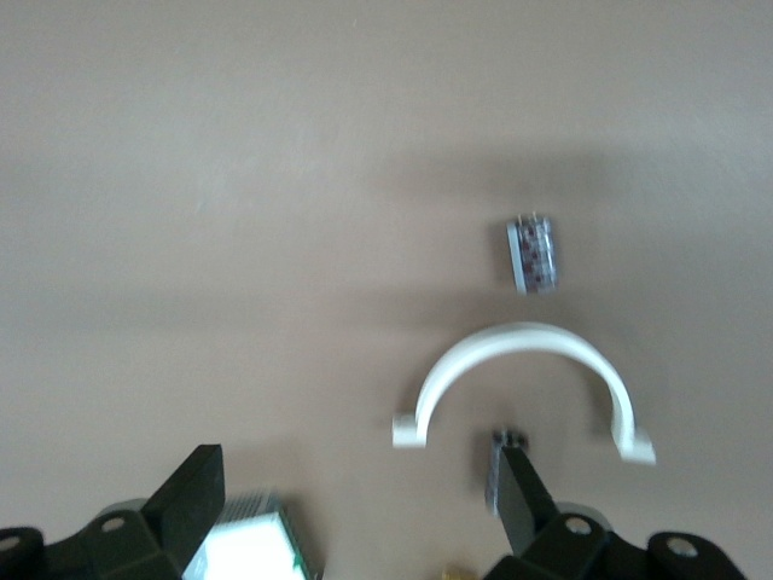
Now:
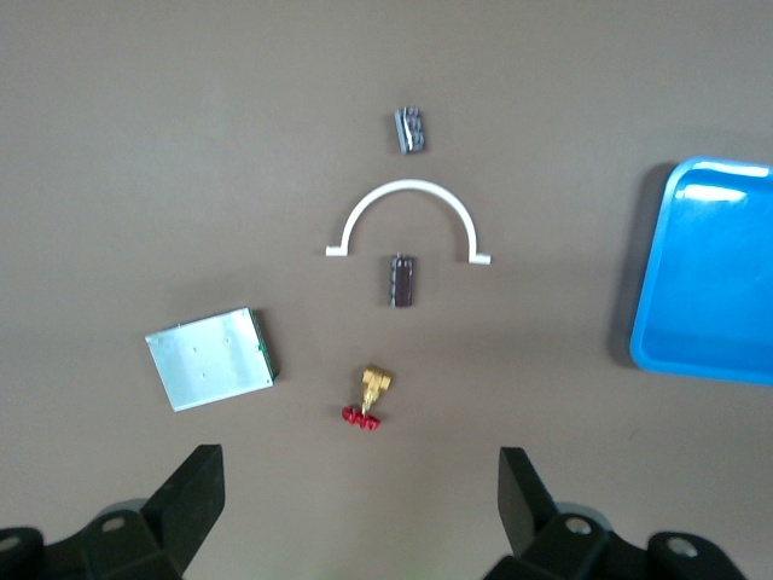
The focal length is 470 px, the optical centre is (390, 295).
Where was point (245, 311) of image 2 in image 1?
[274, 516]
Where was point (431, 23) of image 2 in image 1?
[580, 68]
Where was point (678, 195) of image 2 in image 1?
out of view
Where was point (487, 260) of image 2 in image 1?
[648, 454]
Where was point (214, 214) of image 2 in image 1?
[224, 368]
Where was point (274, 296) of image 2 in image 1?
[316, 478]
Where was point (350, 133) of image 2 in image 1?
[434, 251]
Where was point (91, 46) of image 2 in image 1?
[23, 121]
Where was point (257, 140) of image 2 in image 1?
[286, 263]
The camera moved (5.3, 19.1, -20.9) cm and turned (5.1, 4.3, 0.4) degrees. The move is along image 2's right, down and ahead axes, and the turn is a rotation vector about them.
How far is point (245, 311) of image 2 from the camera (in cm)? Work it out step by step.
In image 1: (274, 516)
Lens distortion: small
Without the rotation = (274, 516) rotated by (-5.1, -4.3, -0.4) degrees = (231, 576)
Parallax in y = 576 - 311 = 265 px
Pixels from centre = 576 - 295 = 281 px
Depth = (focal length * move down - pixels from centre * move ahead) / parallax = (470 * 19.1 - 281 * (-20.9)) / 265 = (8977 - (-5872.9)) / 265 = 14849.9 / 265 = 56.0 cm
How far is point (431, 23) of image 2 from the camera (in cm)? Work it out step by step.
In image 1: (580, 68)
Lens distortion: small
Without the rotation = (580, 68) rotated by (-5.1, -4.3, -0.4) degrees = (533, 122)
Parallax in x = 533 - 431 = 102 px
Pixels from centre = 533 - 390 = 143 px
Depth = (focal length * move right - pixels from centre * move ahead) / parallax = (470 * 5.3 - 143 * (-20.9)) / 102 = (2491 - (-2988.7)) / 102 = 5479.7 / 102 = 53.7 cm
